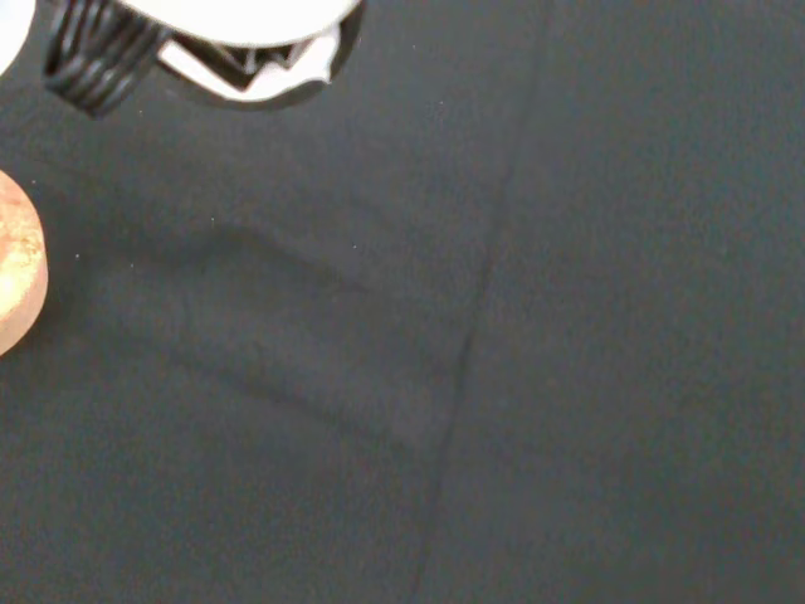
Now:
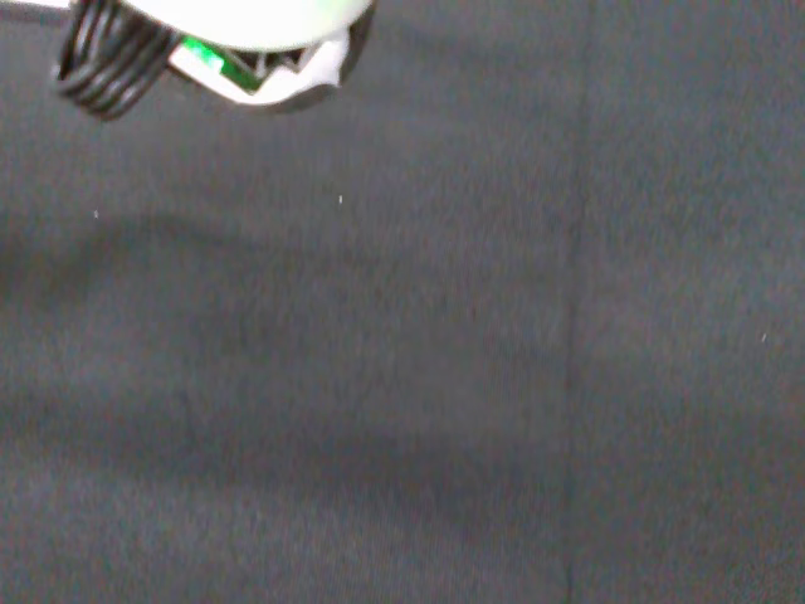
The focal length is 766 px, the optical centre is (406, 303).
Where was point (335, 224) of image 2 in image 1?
[350, 261]
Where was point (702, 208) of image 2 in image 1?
[542, 303]
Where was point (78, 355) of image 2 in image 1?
[199, 307]
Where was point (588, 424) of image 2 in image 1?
[462, 408]
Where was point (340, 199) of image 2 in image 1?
[354, 246]
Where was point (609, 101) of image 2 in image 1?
[510, 224]
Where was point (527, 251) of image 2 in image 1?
[450, 305]
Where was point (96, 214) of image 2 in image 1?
[212, 219]
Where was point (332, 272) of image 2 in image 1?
[345, 291]
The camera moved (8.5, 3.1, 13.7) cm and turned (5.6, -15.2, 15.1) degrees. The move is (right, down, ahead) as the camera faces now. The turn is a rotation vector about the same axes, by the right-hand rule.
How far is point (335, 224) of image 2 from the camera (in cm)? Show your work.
Same point in image 1: (350, 261)
Lens distortion: small
With the camera's turn undone = (350, 261) rotated by (-5.6, 15.2, -15.1) degrees = (554, 325)
Parallax in x = 554 - 335 = 219 px
Pixels from centre = 554 - 406 = 148 px
Depth = (focal length * move right - pixels from centre * move ahead) / parallax = (766 * 8.5 - 148 * 13.7) / 219 = (6511 - 2027.6) / 219 = 4483.4 / 219 = 20.5 cm
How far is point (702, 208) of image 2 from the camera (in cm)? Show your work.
Same point in image 1: (542, 303)
Lens distortion: small
With the camera's turn undone = (542, 303) rotated by (-5.6, 15.2, -15.1) degrees = (771, 314)
Parallax in y = 314 - 208 = 106 px
Pixels from centre = 314 - 303 = 11 px
Depth = (focal length * move down - pixels from centre * move ahead) / parallax = (766 * 3.1 - 11 * 13.7) / 106 = (2374.6 - 150.7) / 106 = 2223.9 / 106 = 21.0 cm
